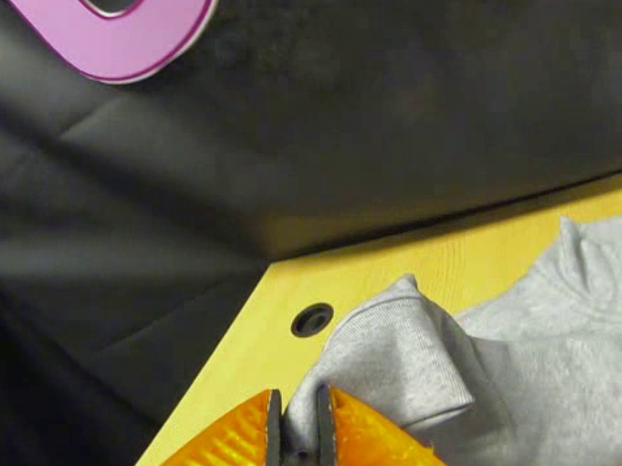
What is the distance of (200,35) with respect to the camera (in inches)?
12.79

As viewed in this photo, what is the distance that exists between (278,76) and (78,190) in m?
0.319

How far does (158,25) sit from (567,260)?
42.1cm

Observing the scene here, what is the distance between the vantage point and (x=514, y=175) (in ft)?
1.191

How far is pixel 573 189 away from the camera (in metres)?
0.384

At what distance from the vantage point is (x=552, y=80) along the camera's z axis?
0.953 ft

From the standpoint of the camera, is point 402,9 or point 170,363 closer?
point 402,9

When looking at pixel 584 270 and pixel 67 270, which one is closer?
pixel 584 270

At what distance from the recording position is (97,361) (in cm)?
60.7

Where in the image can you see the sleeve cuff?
(384,362)

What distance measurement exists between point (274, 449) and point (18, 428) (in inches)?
28.32

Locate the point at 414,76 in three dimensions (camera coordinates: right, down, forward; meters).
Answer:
(0.089, -0.151, 0.324)

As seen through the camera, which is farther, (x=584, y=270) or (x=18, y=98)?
(x=18, y=98)

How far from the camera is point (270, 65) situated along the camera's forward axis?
34.2 cm

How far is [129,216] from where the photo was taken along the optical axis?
51.0cm

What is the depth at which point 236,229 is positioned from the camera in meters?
0.502

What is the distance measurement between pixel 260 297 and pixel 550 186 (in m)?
0.372

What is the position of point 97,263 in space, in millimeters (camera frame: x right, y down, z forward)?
(-298, 51, 529)
